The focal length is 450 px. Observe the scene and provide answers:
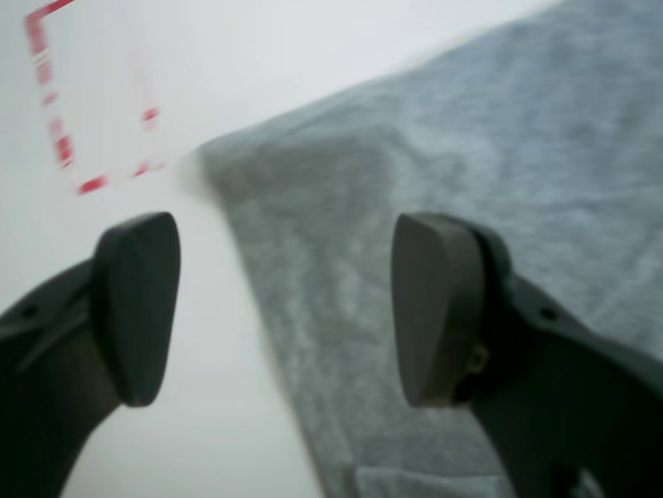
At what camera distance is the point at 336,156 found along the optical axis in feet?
0.887

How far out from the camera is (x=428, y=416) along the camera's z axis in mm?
244

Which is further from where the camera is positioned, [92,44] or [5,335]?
[92,44]

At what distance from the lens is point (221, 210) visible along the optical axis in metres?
0.288

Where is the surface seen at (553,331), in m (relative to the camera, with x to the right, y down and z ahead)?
(0.034, 0.013, 0.073)

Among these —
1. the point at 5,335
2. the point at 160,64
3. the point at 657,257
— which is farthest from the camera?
the point at 160,64

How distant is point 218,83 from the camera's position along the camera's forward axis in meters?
0.298

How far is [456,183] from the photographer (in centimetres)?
25.4

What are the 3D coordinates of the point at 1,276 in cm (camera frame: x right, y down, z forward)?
(-24.9, 2.1, 32.0)

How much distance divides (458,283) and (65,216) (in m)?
0.320

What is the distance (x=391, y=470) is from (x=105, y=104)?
30.8cm

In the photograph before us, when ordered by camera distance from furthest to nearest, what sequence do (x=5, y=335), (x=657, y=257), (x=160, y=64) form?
(x=160, y=64) > (x=657, y=257) > (x=5, y=335)

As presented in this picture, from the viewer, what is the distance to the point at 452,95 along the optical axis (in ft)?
0.840

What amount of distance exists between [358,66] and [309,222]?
3.81 inches

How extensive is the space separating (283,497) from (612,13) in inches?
12.39

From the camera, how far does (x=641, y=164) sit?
232mm

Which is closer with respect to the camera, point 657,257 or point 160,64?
point 657,257

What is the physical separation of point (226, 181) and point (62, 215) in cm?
13.6

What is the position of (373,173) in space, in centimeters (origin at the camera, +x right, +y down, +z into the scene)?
(2.3, -4.4, 26.5)

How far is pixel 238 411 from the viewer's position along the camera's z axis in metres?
0.271

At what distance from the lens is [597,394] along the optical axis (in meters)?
0.065

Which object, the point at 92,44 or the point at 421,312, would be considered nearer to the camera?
the point at 421,312

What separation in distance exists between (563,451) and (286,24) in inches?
11.28
